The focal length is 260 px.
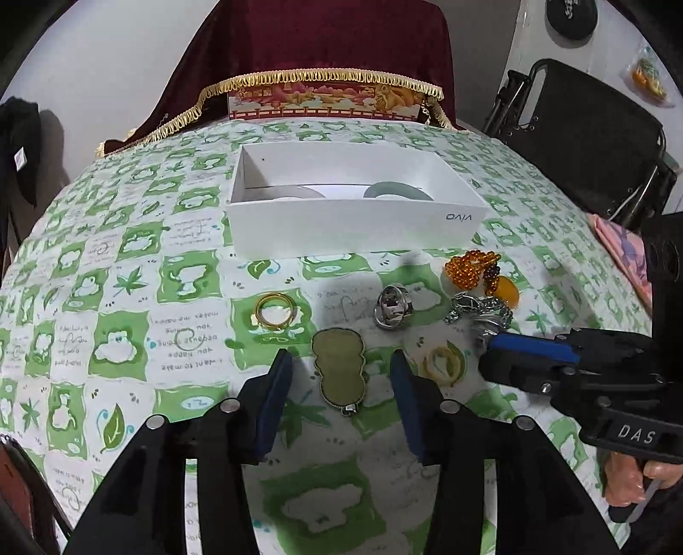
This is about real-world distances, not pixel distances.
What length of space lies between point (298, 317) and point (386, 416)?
0.229ft

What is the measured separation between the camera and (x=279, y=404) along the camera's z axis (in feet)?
0.304

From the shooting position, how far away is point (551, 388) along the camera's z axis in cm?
8.7

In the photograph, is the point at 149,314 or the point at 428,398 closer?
the point at 428,398

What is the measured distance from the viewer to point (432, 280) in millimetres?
175

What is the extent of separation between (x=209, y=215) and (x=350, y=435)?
0.187 meters

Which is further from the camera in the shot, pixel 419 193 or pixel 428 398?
pixel 419 193

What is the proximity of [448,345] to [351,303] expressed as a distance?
0.063 meters

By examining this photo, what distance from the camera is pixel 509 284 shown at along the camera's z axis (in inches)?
6.60

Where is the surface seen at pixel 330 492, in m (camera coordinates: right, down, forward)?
(-0.005, 0.085, 0.087)

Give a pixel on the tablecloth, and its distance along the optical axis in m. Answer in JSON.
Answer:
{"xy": [128, 299], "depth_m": 0.127}

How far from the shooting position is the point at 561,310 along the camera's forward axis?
0.176 m

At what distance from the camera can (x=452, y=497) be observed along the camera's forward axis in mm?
43

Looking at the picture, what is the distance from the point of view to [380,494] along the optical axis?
3.47 inches

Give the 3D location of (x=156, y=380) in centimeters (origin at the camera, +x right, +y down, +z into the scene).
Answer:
(-9.4, 4.5, 10.3)

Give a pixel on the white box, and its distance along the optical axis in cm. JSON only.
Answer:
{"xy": [354, 230], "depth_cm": 16.7}

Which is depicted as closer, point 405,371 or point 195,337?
point 405,371

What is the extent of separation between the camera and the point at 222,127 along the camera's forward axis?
0.331 meters

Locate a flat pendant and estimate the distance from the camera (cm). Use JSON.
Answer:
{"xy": [339, 369], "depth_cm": 12.6}

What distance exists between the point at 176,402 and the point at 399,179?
259mm
